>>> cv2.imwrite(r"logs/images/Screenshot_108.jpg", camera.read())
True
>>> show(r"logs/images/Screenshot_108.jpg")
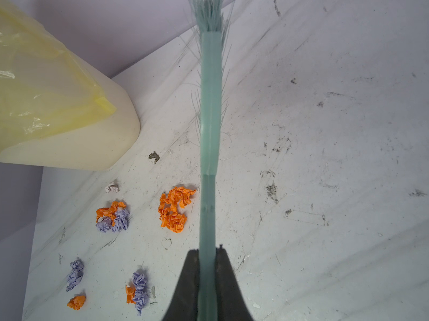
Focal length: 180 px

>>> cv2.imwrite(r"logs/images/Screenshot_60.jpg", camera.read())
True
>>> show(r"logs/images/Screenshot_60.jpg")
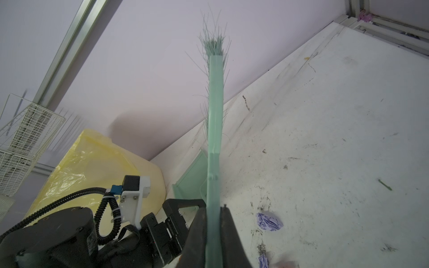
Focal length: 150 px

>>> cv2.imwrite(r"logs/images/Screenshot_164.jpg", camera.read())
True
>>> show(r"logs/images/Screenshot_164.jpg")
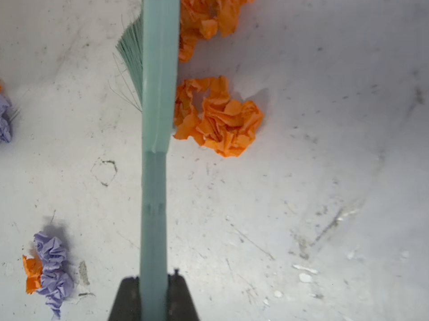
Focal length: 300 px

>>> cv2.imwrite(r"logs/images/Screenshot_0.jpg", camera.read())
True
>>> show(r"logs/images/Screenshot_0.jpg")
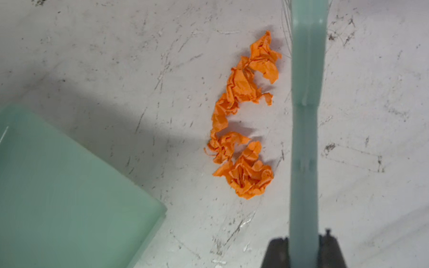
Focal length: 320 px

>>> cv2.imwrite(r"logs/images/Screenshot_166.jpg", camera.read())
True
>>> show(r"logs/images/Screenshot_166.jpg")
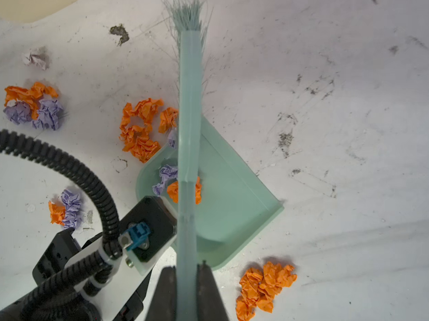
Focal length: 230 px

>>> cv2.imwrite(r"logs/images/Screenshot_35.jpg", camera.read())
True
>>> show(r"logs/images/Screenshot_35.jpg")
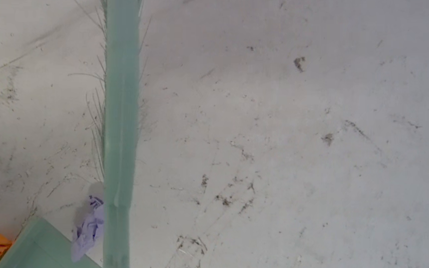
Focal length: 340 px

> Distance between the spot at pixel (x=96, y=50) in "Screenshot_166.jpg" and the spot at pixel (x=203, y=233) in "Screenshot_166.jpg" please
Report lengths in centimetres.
~27.6 cm
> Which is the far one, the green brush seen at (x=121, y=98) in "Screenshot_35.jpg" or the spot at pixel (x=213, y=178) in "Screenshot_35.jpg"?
the spot at pixel (x=213, y=178) in "Screenshot_35.jpg"
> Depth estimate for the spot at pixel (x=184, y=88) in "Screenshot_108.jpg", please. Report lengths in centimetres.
~39.6 cm
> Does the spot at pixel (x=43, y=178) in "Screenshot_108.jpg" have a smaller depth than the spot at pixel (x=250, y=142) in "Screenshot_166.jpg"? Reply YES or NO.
NO
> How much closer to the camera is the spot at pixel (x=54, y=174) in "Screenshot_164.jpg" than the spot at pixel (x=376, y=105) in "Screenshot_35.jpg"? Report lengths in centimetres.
6.1 cm
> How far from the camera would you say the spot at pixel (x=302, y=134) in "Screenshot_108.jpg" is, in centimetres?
~27.9 cm
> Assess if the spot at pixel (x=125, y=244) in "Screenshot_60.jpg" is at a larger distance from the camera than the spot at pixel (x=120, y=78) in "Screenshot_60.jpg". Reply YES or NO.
NO
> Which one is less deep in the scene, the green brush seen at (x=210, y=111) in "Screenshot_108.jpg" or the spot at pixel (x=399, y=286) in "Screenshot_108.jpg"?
the green brush seen at (x=210, y=111) in "Screenshot_108.jpg"
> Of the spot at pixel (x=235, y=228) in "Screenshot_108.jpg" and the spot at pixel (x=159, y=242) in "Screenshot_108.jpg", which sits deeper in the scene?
the spot at pixel (x=159, y=242) in "Screenshot_108.jpg"
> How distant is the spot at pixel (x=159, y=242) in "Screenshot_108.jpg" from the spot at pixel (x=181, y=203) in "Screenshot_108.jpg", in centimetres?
~9.6 cm
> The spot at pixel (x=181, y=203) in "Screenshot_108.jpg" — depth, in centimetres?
~32.4 cm
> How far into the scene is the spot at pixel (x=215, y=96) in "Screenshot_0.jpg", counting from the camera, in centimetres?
~28.2 cm
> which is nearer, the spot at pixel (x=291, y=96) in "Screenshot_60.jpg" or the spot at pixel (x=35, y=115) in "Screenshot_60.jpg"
the spot at pixel (x=291, y=96) in "Screenshot_60.jpg"
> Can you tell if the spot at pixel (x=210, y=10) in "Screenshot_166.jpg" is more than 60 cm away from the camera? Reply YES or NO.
NO
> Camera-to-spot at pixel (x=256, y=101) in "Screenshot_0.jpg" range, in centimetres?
~27.1 cm
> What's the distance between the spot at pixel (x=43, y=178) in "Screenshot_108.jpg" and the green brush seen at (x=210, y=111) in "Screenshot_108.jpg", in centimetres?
~79.3 cm
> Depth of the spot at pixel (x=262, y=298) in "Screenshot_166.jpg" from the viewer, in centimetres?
~28.0 cm
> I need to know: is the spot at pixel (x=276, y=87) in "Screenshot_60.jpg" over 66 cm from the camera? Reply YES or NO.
NO
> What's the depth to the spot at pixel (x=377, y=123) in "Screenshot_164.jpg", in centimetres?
~15.9 cm
